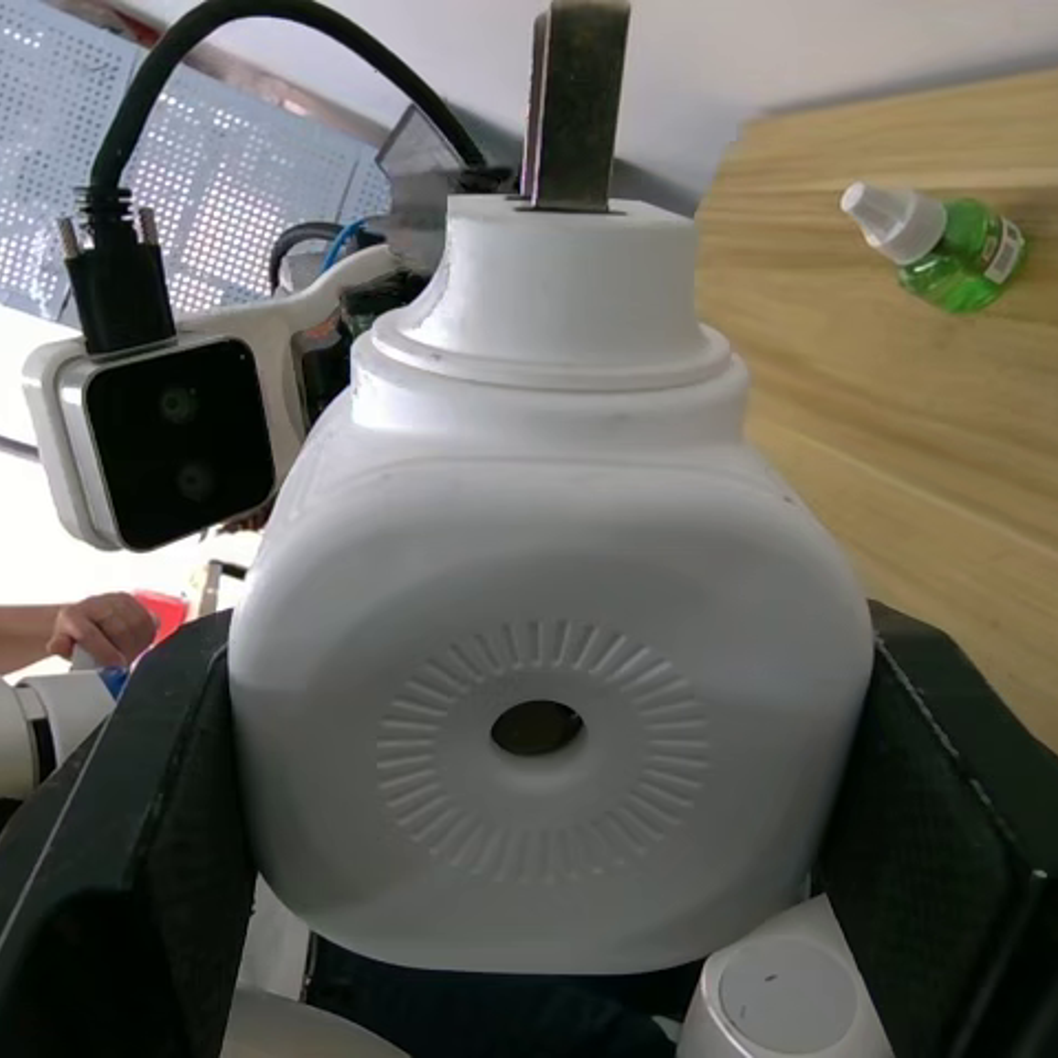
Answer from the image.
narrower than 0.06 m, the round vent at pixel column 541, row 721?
yes
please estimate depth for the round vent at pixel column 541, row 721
7.9 cm
